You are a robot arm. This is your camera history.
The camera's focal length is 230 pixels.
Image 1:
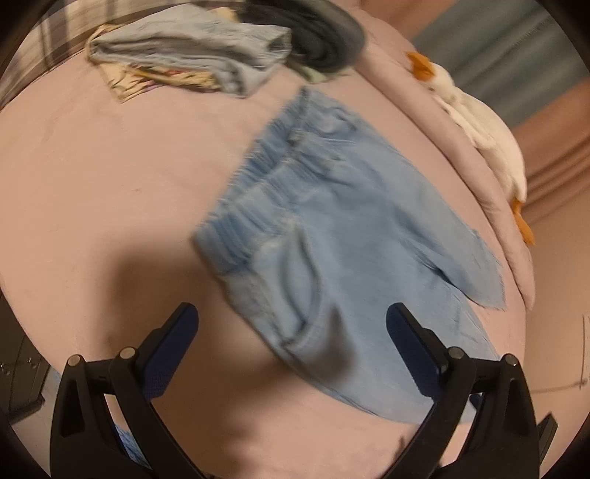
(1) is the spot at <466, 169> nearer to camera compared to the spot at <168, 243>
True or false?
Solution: false
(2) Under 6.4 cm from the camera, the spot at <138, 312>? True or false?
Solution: false
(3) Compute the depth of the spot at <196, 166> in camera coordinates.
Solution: 13.9 cm
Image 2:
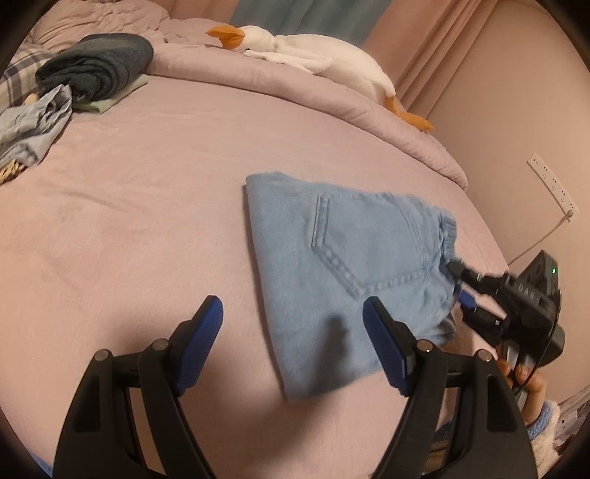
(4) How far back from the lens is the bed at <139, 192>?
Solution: 17.0 cm
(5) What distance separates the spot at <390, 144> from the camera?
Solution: 56.9 cm
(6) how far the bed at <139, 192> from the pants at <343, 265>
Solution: 19.0 cm
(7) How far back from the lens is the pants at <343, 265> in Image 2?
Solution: 16.7 cm
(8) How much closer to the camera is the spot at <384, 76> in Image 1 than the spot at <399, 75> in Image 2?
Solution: 69.9 cm
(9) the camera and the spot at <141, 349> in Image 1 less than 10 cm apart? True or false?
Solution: true
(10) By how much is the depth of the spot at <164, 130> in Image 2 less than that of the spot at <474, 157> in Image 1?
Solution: 16.5 cm
